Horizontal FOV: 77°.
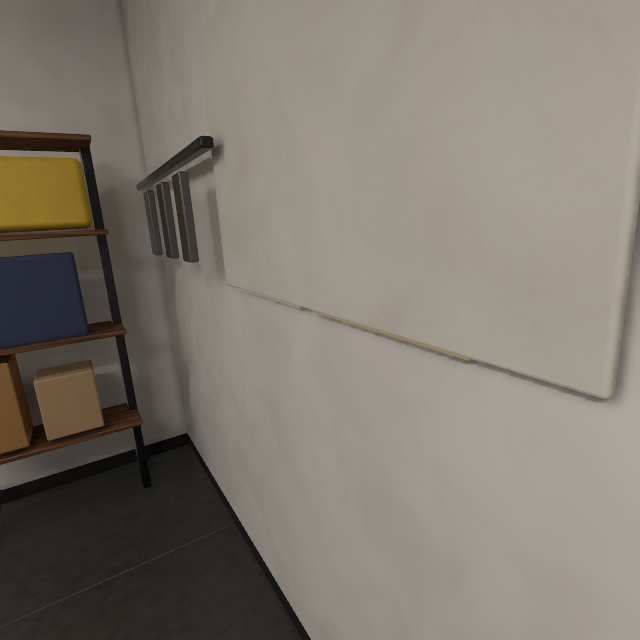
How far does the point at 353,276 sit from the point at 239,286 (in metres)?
0.740

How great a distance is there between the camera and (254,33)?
1.067m

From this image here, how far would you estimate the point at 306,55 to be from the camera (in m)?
0.882

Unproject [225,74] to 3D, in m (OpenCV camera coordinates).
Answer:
(-0.301, -0.783, 1.278)

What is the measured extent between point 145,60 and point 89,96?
21.70 inches

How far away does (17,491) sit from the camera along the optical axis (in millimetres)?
2671

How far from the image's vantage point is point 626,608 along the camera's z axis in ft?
1.714

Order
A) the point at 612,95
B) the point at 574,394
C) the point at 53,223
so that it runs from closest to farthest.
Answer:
1. the point at 612,95
2. the point at 574,394
3. the point at 53,223

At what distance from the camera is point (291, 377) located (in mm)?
1300

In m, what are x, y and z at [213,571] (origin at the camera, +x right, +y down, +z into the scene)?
(-0.538, 1.270, 2.024)

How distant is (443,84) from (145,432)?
10.295ft

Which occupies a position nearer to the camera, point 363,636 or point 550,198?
point 550,198

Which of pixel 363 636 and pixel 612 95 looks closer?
pixel 612 95

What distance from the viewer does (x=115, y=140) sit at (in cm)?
263.2

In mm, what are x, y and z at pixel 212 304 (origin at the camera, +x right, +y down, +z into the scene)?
(-521, -75, 1944)

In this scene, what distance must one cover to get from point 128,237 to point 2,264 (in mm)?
883

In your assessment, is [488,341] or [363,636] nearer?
[488,341]

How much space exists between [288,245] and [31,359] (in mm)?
2368

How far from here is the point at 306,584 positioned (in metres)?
1.514

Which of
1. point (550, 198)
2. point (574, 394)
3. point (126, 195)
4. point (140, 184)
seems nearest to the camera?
point (550, 198)

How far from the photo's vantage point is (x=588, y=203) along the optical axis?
18.11 inches

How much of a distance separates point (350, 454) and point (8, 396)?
6.436 feet

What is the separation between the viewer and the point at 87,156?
87.08 inches
